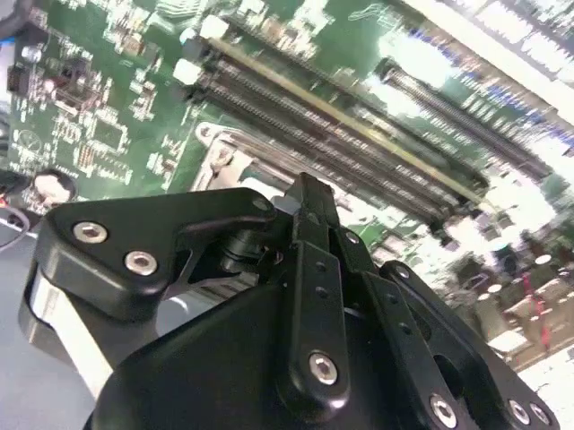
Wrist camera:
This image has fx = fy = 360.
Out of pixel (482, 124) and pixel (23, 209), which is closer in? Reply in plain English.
Pixel (482, 124), by the look of it.
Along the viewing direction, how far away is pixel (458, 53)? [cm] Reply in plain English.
The depth is 14.6 cm.
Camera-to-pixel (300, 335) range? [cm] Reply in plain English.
Depth: 6.7 cm.
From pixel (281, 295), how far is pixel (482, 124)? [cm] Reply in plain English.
About 12.8 cm.
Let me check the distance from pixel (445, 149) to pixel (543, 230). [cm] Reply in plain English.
Close to 7.6 cm.
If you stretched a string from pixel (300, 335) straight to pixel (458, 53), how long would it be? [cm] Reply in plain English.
The distance is about 13.8 cm.
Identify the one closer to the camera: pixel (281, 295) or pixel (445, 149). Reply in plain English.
That's pixel (281, 295).
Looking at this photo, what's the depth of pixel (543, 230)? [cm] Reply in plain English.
It's roughly 18.9 cm from the lens.
